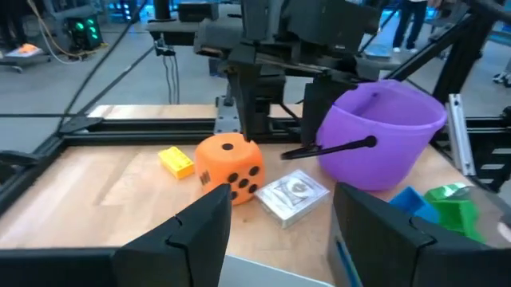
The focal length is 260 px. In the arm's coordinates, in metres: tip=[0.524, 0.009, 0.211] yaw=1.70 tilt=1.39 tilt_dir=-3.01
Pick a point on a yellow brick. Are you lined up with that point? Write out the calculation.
Yellow brick: at (176, 162)
Where the gripper would land if lowered vertically: below the image
Error right in the image ≈ -0.143 m
Error up in the image ≈ 0.271 m
Image right, in the arm's axes = (cos(yaw), sin(yaw)) = (cos(1.70), sin(1.70)) = (-0.129, 0.992)
Image up, in the arm's axes = (-sin(yaw), cos(yaw)) = (-0.992, -0.129)
Move = error right · image right + error up · image up = -0.143 · (-0.129, 0.992) + 0.271 · (-0.992, -0.129) = (-0.250, -0.177) m
Target = tip + move = (0.524, 0.009) + (-0.250, -0.177) = (0.274, -0.168) m
Length of the move = √((-0.250)² + (-0.177)²) = 0.306 m
Lined up (within 0.02 m)? 0.306 ≥ 0.02, so no
